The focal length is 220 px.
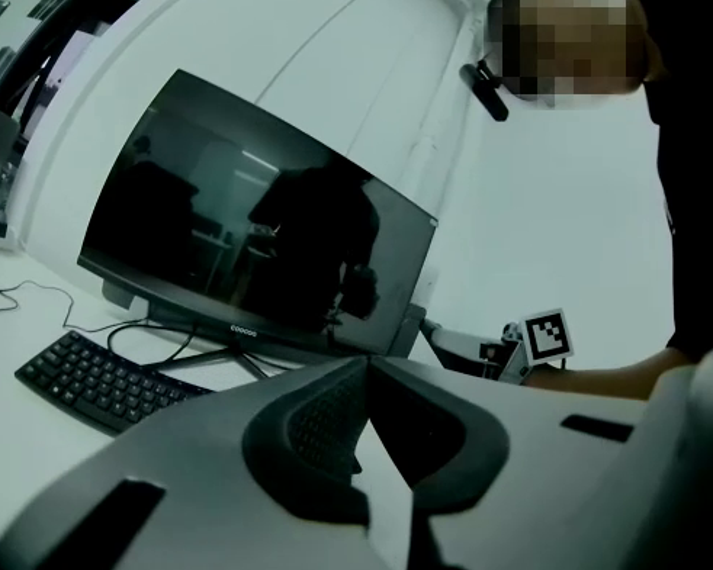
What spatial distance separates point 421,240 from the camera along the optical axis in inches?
18.80

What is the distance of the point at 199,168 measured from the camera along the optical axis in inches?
10.63

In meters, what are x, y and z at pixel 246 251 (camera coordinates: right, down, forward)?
(-0.177, -0.050, 0.330)

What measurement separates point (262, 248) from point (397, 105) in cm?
73.4

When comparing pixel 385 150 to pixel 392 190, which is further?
pixel 385 150

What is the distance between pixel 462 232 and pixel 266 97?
0.91m

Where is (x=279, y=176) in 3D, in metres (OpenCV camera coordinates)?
(-0.130, -0.178, 0.326)

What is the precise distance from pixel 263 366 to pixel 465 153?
0.99 metres

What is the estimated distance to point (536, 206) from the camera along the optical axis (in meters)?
0.70

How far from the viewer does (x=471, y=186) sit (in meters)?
0.90

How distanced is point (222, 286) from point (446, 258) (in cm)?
82.0

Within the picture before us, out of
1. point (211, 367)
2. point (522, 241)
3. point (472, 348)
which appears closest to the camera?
point (472, 348)

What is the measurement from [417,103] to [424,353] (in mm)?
1017

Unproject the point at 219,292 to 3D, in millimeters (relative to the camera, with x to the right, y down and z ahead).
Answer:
(-218, 16, 324)

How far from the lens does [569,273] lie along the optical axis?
1.856 ft

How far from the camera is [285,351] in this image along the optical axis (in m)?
0.51

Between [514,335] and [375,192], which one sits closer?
[514,335]

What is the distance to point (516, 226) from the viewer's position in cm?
76.4

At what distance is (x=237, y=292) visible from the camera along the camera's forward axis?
33.6 centimetres

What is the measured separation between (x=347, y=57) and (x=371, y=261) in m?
0.73

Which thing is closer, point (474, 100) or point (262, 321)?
point (262, 321)

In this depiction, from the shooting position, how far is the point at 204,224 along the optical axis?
0.29 meters

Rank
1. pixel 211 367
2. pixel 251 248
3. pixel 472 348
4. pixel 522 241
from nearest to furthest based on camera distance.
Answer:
pixel 472 348, pixel 251 248, pixel 211 367, pixel 522 241
